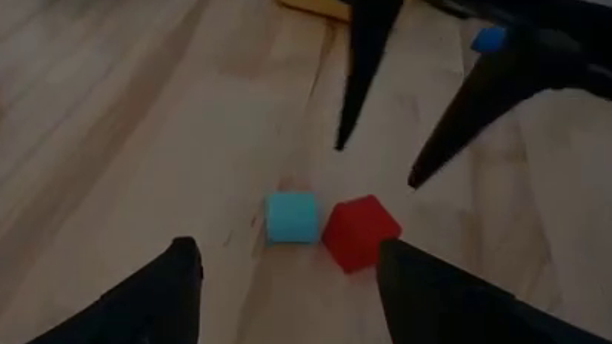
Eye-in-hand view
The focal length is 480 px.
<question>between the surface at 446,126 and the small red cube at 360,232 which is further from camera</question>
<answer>The small red cube at 360,232 lies farther out.</answer>
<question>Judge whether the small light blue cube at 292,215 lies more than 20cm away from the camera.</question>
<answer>yes</answer>
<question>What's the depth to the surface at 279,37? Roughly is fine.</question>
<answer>Around 46cm.</answer>
